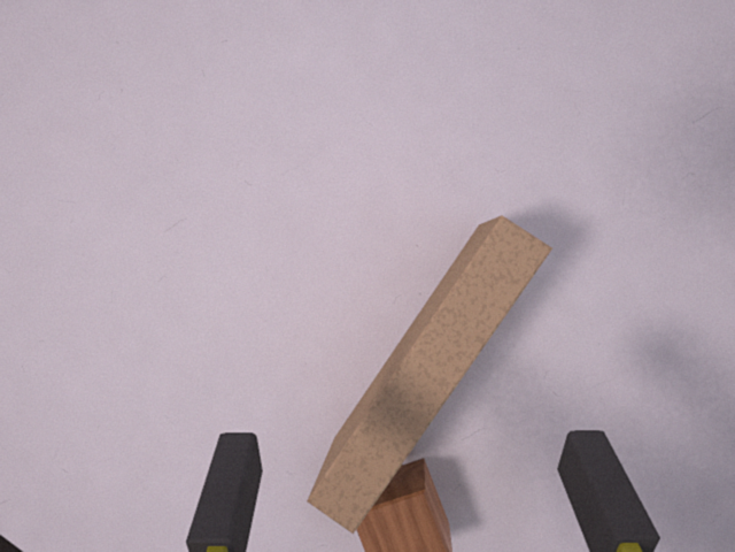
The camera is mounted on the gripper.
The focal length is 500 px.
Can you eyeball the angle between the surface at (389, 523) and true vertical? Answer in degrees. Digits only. 90
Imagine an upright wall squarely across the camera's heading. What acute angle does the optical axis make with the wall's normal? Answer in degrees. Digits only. 84
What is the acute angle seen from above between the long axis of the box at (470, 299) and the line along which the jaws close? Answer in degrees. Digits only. 56
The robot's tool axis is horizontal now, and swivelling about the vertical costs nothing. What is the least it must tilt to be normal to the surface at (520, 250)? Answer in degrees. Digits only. 90
